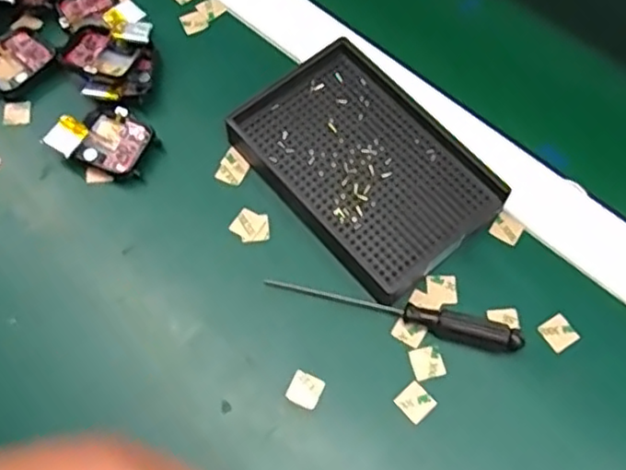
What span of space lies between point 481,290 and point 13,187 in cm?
26.8

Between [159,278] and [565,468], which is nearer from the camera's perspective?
[565,468]

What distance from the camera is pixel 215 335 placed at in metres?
0.34

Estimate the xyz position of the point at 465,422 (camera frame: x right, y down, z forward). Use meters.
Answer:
(0.075, 0.092, 0.319)

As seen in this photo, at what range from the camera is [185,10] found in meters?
0.42

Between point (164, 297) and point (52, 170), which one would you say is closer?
point (164, 297)

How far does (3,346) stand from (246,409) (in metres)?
0.13

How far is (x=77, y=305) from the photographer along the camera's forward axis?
341 mm

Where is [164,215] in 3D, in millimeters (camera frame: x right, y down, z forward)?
(-83, -11, 363)

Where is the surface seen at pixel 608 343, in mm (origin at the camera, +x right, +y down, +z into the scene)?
(152, 56, 336)

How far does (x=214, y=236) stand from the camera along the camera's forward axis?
1.176ft

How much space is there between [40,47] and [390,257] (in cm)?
25.4

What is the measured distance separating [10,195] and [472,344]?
26.7 cm

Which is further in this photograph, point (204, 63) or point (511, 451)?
point (204, 63)

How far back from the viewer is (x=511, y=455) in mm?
314

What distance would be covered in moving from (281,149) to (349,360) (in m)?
0.12

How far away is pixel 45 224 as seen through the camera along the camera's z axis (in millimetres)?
357

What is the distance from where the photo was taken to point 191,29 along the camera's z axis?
41.9cm

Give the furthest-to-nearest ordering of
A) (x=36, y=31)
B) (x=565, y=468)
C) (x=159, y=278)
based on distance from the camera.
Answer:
(x=36, y=31) > (x=159, y=278) > (x=565, y=468)

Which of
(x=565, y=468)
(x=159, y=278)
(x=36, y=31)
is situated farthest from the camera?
(x=36, y=31)

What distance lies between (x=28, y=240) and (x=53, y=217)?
0.02m

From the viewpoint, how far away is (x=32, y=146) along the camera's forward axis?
1.253 ft

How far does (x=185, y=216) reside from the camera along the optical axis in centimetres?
36.3
